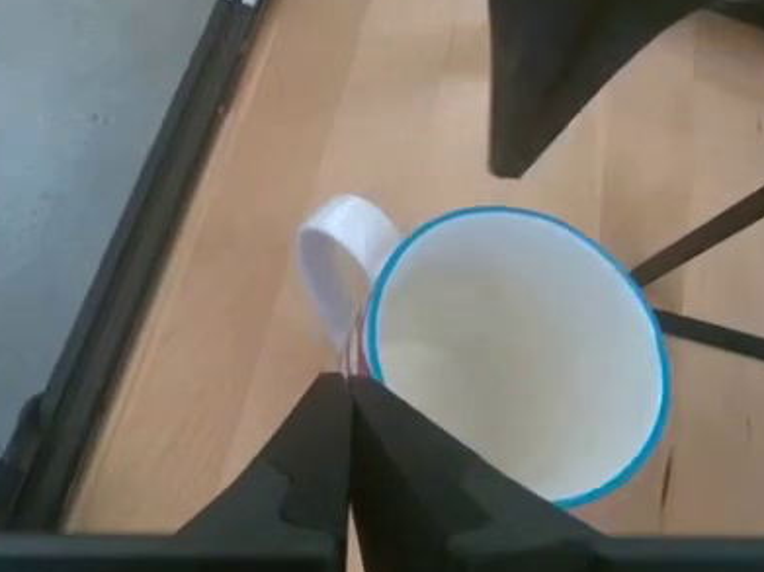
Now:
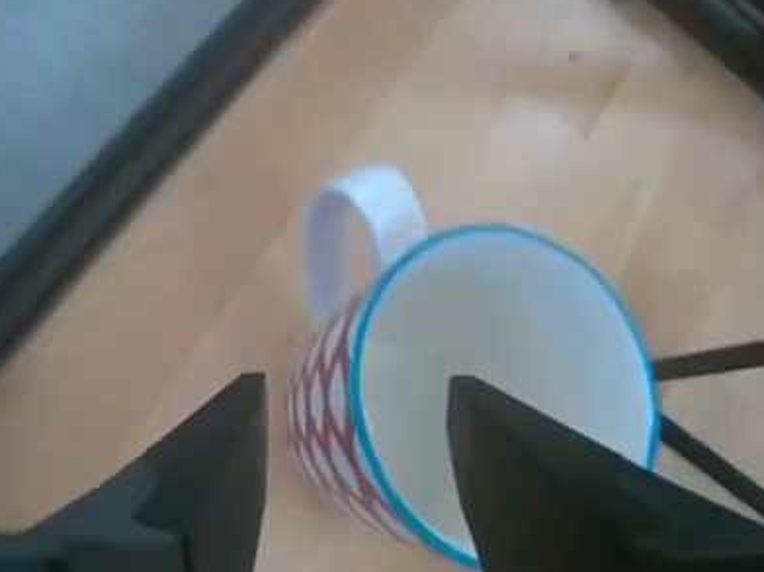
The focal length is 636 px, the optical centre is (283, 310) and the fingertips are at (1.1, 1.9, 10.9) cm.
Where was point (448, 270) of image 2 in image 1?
[430, 264]
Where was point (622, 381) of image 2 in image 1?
[613, 313]
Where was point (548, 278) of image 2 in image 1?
[515, 244]
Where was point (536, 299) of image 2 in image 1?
[512, 266]
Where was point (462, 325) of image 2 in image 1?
[455, 311]
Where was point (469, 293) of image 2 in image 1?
[452, 282]
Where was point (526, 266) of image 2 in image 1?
[497, 238]
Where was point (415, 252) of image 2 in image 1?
[395, 258]
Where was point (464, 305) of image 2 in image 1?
[451, 294]
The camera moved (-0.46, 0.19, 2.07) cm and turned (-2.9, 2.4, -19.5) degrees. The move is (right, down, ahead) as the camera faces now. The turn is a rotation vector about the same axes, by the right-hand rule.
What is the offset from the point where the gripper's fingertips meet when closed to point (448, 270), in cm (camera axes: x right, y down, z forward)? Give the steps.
Same point in image 1: (430, 264)
Lens distortion: small
Corrected for the turn = (430, 264) rotated by (2.9, -2.4, 19.5) degrees = (415, 280)
Disparity in x = 415 − 448 = -33 px
Pixels from centre = 415 − 283 = 132 px
Depth = (focal length × move right − pixels from centre × move ahead) ÷ disparity = (636 × (-0.46) − 132 × 2.07) ÷ (-33) = (-292.56 − 273.24) ÷ (-33) = -565.8 ÷ (-33) = 17.1 cm
Right of the camera = (x − centre x) × depth ÷ focal length = (448 − 283) × 17.1 ÷ 636 = 4.4 cm
Down from the camera = (y − centre y) × depth ÷ focal length = (270 − 310) × 17.1 ÷ 636 = -1.1 cm
Offset = (right, down, depth) − fingertips = (4.4, -1.1, 17.1) − (1.1, 1.9, 10.9) = (3.3, -3.0, 6.2) cm
Would the fingertips close on that exact spot? no
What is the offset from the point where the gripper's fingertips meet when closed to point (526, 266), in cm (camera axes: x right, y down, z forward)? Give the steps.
Same point in image 1: (497, 238)
Lens distortion: small
Corrected for the turn = (497, 238) rotated by (2.9, -2.4, 19.5) degrees = (486, 278)
Disparity in x = 486 − 526 = -40 px
Pixels from centre = 486 − 283 = 203 px
Depth = (focal length × move right − pixels from centre × move ahead) ÷ disparity = (636 × (-0.46) − 203 × 2.07) ÷ (-40) = (-292.56 − 420.21) ÷ (-40) = -712.77 ÷ (-40) = 17.8 cm
Right of the camera = (x − centre x) × depth ÷ focal length = (526 − 283) × 17.8 ÷ 636 = 6.8 cm
Down from the camera = (y − centre y) × depth ÷ focal length = (266 − 310) × 17.8 ÷ 636 = -1.2 cm
Offset = (right, down, depth) − fingertips = (6.8, -1.2, 17.8) − (1.1, 1.9, 10.9) = (5.7, -3.1, 6.9) cm
Would the fingertips close on that exact spot? no
